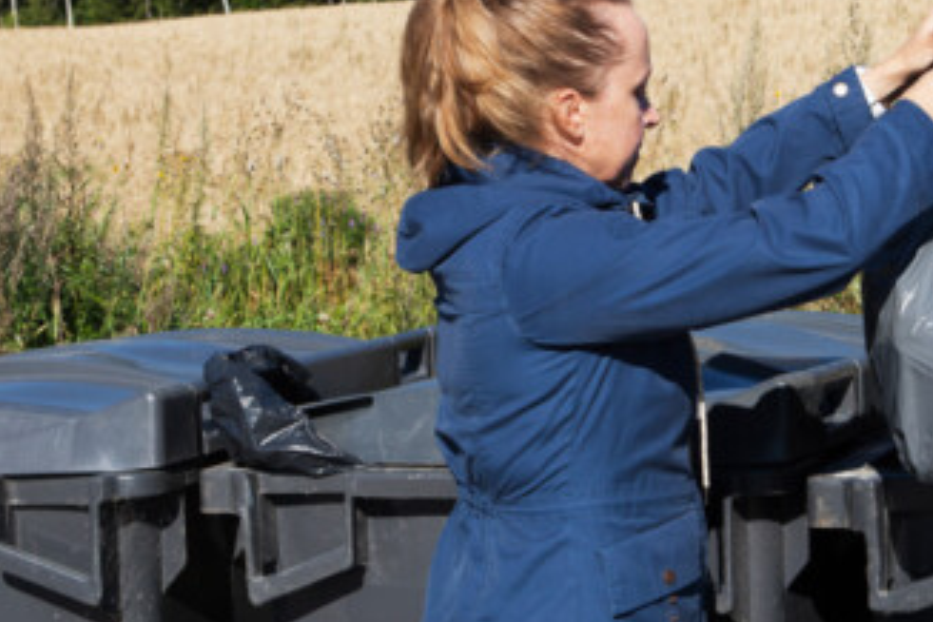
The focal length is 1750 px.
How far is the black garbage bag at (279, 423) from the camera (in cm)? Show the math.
Edges: (250, 345), (319, 477)
Physical span ≈ 25.8 cm
Apparent span = √((319 - 250)² + (477 - 345)²) = 149 px
Distance = focal length · physical span / apparent span = 1750 · 25.8 / 149 = 303.0 cm
